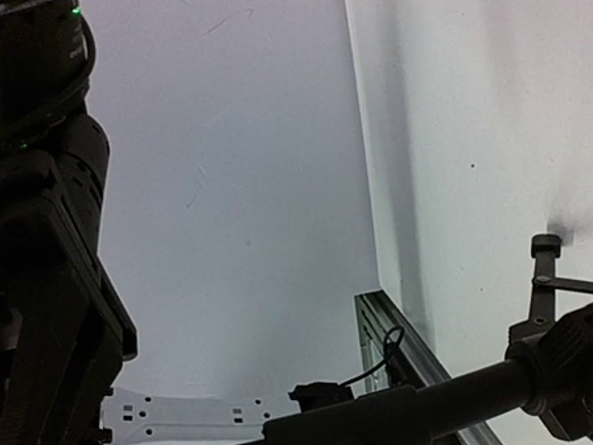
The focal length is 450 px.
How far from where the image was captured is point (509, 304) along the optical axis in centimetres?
27.9

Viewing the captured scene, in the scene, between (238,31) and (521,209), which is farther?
(238,31)

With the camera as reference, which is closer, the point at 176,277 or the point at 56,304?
the point at 56,304

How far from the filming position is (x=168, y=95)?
52.6cm

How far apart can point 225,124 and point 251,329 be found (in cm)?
28.2

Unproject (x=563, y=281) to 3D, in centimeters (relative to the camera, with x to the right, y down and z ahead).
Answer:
(12.4, 2.6, 18.5)

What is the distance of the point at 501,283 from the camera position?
11.27 inches

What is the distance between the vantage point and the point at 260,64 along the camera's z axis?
1.738 feet

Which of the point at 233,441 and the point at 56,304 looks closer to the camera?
the point at 56,304

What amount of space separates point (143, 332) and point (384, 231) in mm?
358

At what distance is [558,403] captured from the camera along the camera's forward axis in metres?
0.101

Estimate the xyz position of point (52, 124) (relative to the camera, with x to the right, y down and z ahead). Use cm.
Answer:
(-10.7, -4.4, 17.8)

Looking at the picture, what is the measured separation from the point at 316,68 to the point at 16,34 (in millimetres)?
434

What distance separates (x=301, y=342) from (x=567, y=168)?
0.506m

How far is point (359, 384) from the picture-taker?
0.664 metres

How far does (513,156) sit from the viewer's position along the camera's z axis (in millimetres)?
245

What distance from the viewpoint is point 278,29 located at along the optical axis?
1.709ft

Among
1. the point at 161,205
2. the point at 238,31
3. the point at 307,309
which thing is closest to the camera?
the point at 238,31

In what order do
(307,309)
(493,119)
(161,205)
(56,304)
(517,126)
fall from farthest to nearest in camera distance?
(307,309)
(161,205)
(493,119)
(517,126)
(56,304)

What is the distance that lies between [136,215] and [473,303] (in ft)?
1.369

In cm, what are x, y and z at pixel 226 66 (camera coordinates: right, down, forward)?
(-8.6, -18.8, 52.5)

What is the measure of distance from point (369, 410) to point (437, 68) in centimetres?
28.3

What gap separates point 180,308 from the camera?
0.601 meters
